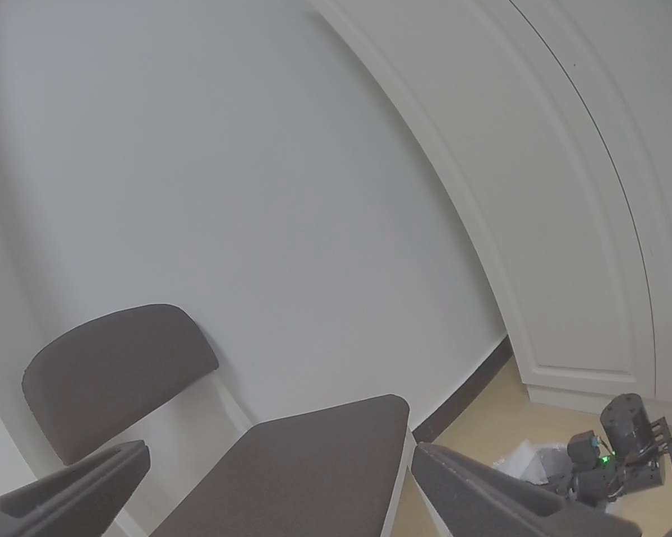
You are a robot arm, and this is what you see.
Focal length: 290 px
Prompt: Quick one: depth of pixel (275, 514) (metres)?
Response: 0.280

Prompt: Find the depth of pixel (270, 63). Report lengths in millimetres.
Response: 839

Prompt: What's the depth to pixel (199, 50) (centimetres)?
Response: 74.5

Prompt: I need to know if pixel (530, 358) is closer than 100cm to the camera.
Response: yes

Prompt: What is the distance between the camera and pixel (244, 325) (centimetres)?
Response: 67.4

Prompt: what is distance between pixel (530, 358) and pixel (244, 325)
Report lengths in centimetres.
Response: 80.0

